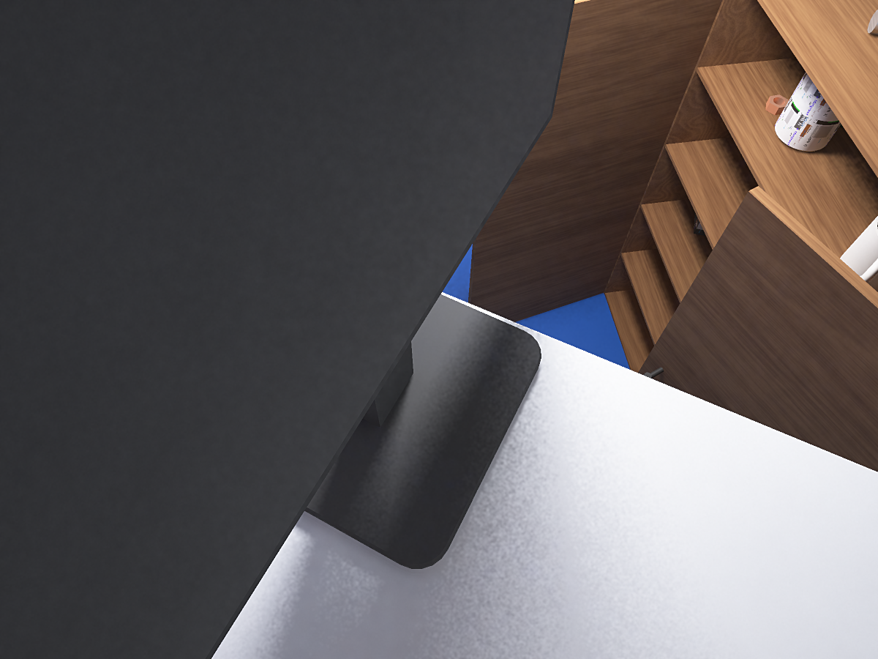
What's the camera depth reading for the surface at x=432, y=608? approximately 17.6 inches
Say which is more distant from the camera: the surface at x=223, y=635 or the monitor @ x=245, y=295. the surface at x=223, y=635
Depth reading at the surface at x=401, y=561? approximately 17.9 inches
From the surface at x=401, y=561, how far is the monitor @ x=245, y=295? approximately 11.6 inches
how far the surface at x=440, y=378 from the surface at x=432, y=608 approximately 6.9 inches
